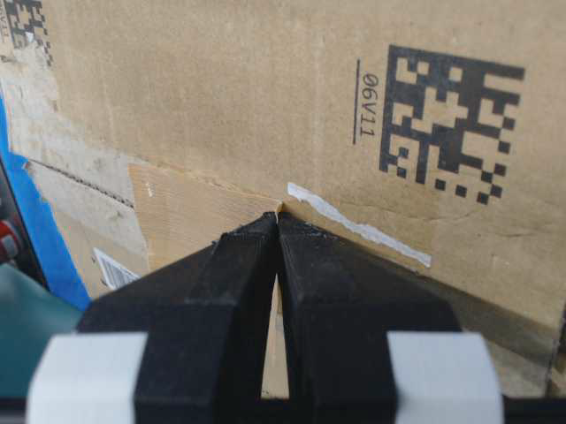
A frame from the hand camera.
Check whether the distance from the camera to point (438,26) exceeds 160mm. no
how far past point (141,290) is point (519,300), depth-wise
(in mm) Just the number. 44
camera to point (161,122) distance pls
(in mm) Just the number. 178
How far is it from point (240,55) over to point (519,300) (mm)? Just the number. 86
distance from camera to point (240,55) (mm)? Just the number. 134
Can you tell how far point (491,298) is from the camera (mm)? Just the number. 135
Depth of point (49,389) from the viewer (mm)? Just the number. 62
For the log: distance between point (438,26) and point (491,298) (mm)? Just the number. 68
